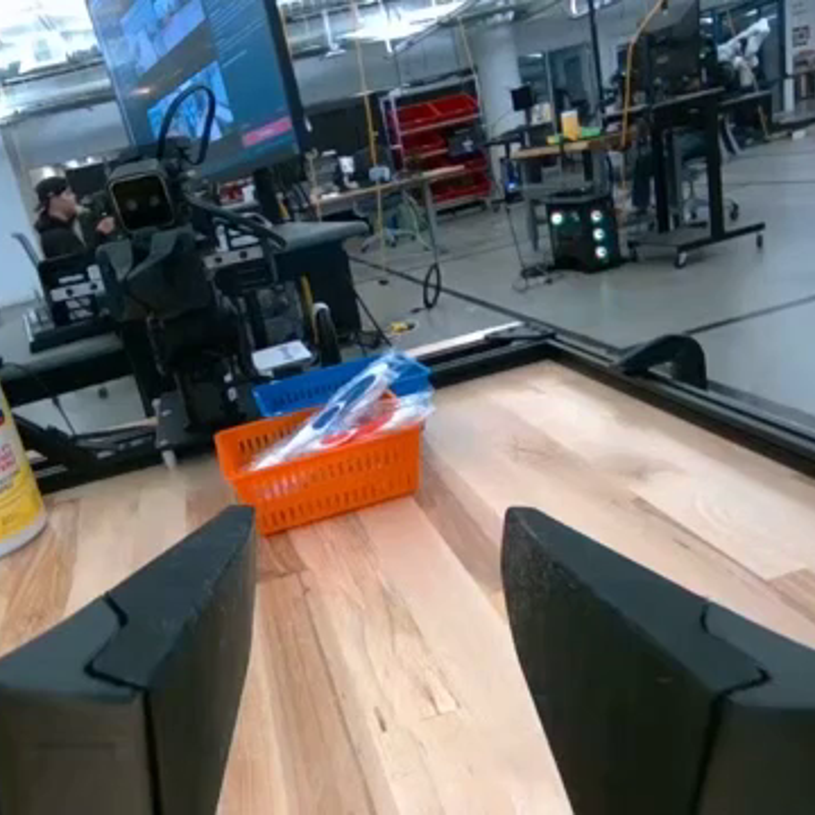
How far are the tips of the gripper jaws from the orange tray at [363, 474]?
42.0 centimetres
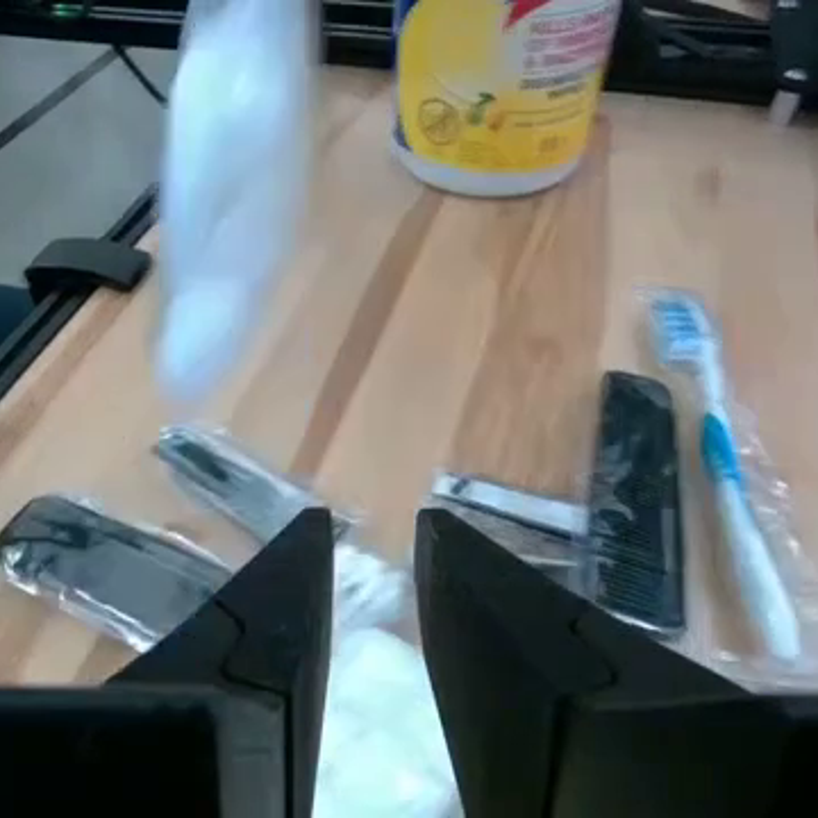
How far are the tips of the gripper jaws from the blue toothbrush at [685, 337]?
23.7 centimetres
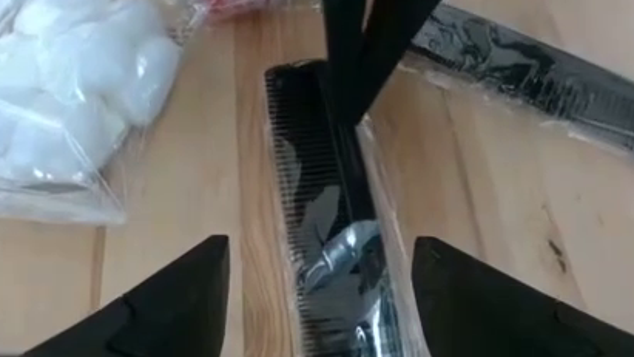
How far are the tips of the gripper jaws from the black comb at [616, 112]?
14.4 centimetres
